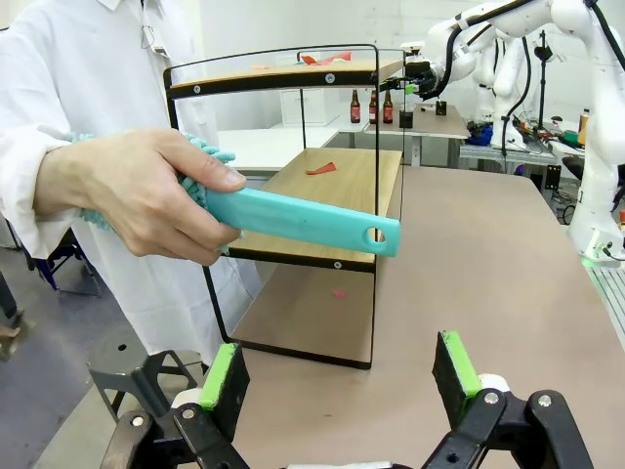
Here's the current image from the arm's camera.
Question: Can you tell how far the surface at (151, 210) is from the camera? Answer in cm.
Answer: roughly 20.4 centimetres

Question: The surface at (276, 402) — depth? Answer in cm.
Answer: roughly 38.8 centimetres

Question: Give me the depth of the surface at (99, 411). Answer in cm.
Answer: roughly 118.7 centimetres

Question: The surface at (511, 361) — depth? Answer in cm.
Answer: roughly 40.6 centimetres

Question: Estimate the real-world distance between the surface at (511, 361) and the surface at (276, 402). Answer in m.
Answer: roughly 0.307 metres

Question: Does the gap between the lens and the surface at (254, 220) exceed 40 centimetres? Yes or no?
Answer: no

